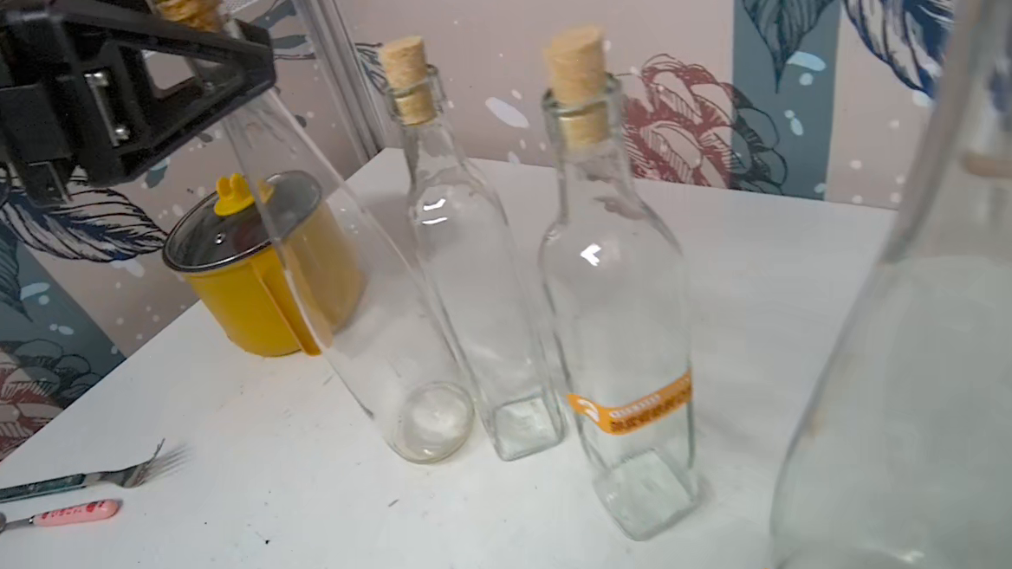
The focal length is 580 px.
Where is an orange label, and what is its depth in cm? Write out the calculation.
Location: (637, 405)
Endpoints: (586, 416), (691, 396)
Apparent size = √((691 - 586)² + (416 - 396)²) = 107 px
Physical size ≈ 5.5 cm
Depth = focal length · physical size / apparent size = 580 · 5.5 / 107 = 29.8 cm
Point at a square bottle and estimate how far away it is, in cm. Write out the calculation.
Location: (618, 302)
Endpoints: (539, 290), (686, 278)
Apparent size = √((686 - 539)² + (290 - 278)²) = 147 px
Physical size ≈ 6.5 cm
Depth = focal length · physical size / apparent size = 580 · 6.5 / 147 = 25.6 cm
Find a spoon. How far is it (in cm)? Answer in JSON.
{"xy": [23, 525], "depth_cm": 53.2}
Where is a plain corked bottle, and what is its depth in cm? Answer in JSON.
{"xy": [474, 286], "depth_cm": 33.6}
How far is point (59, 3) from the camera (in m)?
0.21
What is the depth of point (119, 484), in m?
0.53
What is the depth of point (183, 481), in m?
0.51
